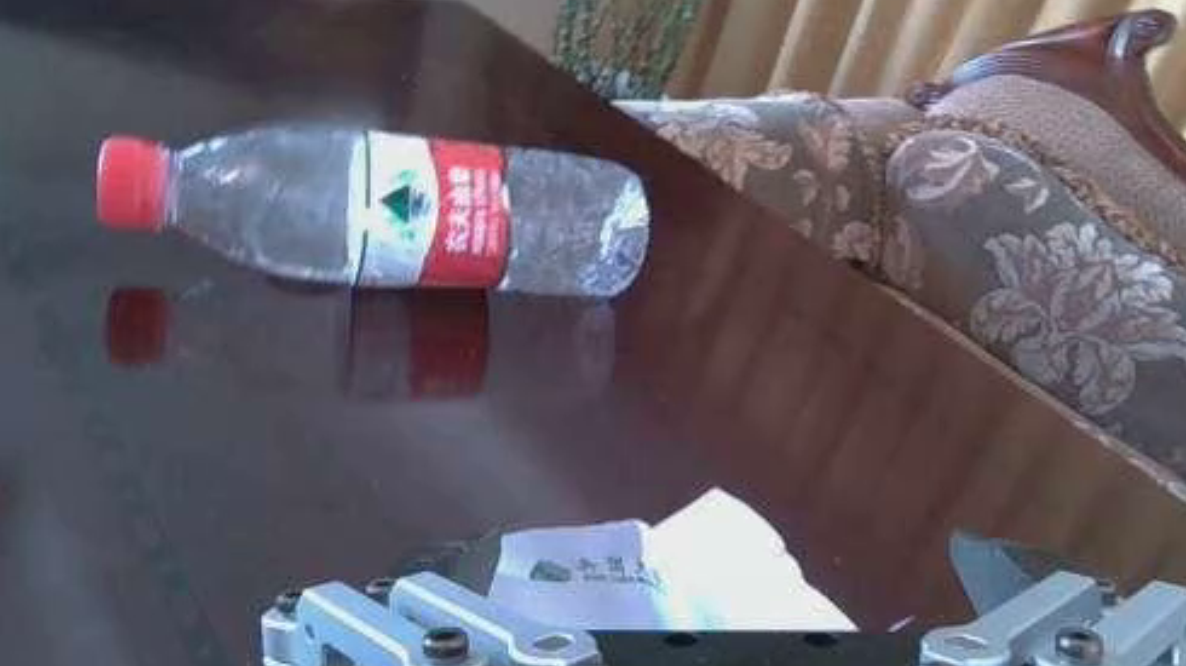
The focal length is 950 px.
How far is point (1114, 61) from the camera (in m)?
1.543
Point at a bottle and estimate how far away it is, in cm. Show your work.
Location: (323, 204)
Endpoints: (99, 188), (647, 227)
Size in the image = √((647 - 99)² + (227 - 188)²) = 549 px
Actual size ≈ 20.9 cm
Depth = focal length × actual size / size in the image = 950 × 20.9 / 549 = 36.2 cm
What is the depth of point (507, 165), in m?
0.386
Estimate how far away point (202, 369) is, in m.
0.324
